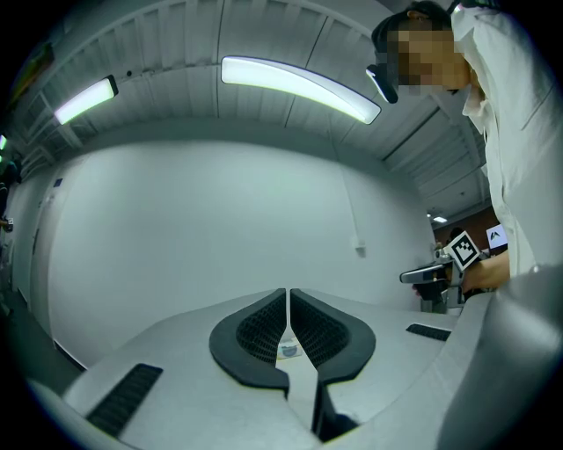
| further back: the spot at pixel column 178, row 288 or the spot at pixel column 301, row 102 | spot at pixel column 301, row 102 |
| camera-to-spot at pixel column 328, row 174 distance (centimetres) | 115.6 |
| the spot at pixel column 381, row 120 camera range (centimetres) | 110.3 |
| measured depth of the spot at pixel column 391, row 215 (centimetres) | 123.7 |
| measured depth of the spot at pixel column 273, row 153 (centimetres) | 107.4 |
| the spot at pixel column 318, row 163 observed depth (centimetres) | 117.0 |
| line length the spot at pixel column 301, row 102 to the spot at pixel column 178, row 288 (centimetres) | 178.2 |
